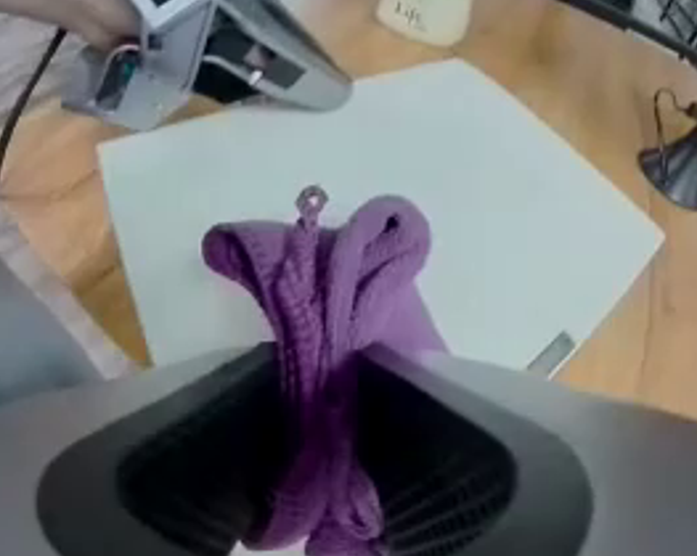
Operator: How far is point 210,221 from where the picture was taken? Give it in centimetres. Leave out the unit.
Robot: 20.1
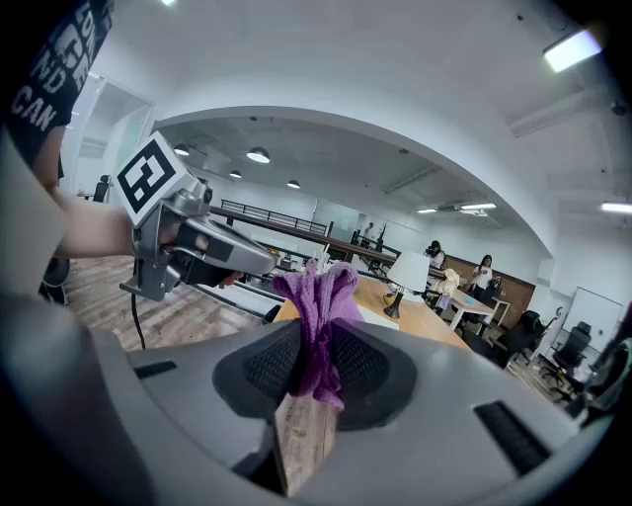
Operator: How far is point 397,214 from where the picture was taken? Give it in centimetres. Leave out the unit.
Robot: 583.3
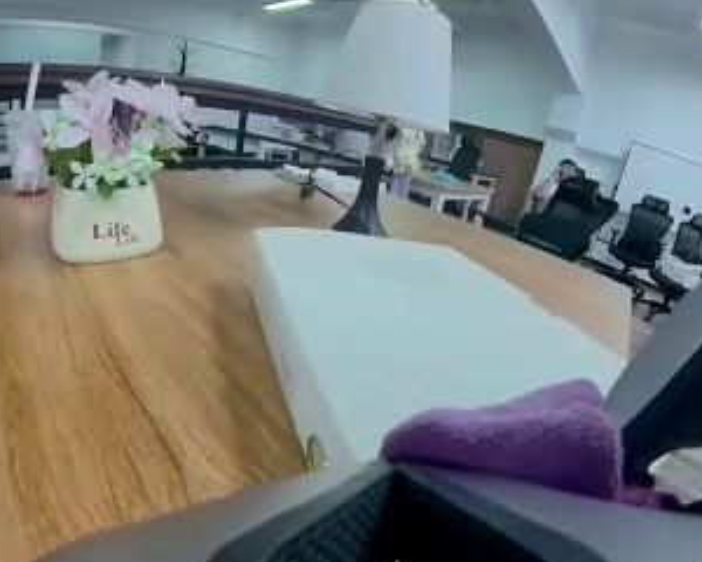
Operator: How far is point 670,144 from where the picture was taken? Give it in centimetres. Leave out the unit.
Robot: 301.7
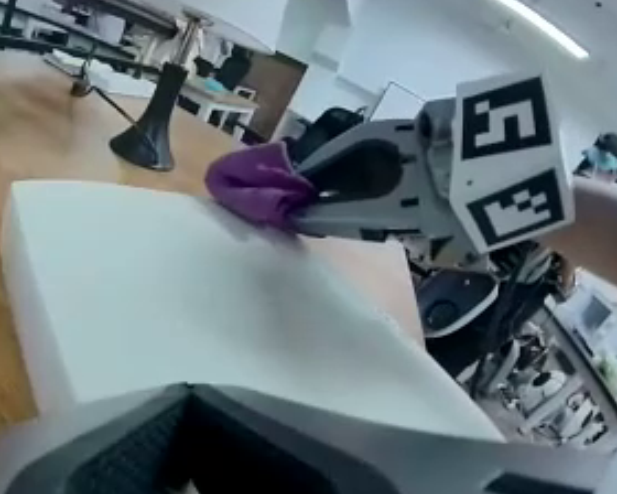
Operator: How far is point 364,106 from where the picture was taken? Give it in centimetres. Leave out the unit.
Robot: 440.1
